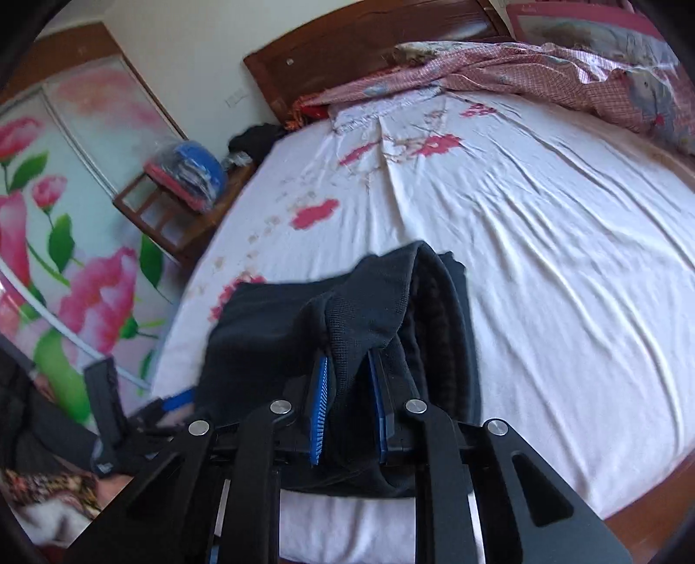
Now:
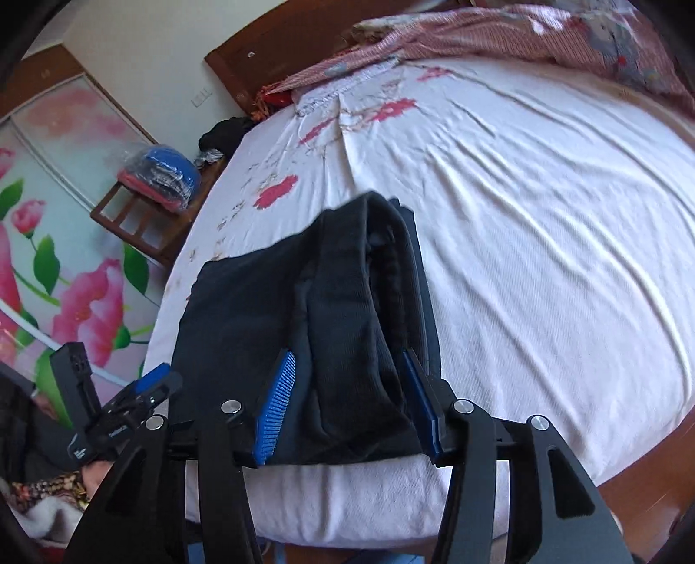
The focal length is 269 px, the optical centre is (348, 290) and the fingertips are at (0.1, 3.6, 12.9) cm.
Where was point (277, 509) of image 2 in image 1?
[302, 533]
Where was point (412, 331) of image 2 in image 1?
[459, 384]
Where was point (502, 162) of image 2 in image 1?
[547, 224]
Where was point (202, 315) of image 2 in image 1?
[234, 337]
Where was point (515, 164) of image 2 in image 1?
[558, 227]
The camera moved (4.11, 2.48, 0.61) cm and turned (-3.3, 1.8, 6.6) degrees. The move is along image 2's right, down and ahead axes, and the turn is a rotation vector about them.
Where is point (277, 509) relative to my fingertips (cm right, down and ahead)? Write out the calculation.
Match in image 1: (302, 533)
Lens distortion: too large to triangulate
Depth by eye ≈ 16.8 cm
Right of the camera ≈ -6.2 cm
Down from the camera ≈ 19.0 cm
Offset = (right, down, depth) - fingertips = (-6.2, 19.0, 16.8) - (0.1, 3.6, 12.9) = (-6.3, 15.4, 3.9) cm
Between the fingers? no
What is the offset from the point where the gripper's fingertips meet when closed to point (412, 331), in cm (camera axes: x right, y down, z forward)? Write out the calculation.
Match in image 1: (459, 384)
Lens distortion: too large to triangulate
Depth by eye ≈ 15.6 cm
Right of the camera = (x - centre x) · depth / focal length = (412 - 348) · 15.6 / 269 = 3.7 cm
Down from the camera = (y - centre y) · depth / focal length = (331 - 290) · 15.6 / 269 = 2.4 cm
Offset = (right, down, depth) - fingertips = (3.7, 2.4, 15.6) - (0.1, 3.6, 12.9) = (3.6, -1.2, 2.7) cm
Between the fingers? no
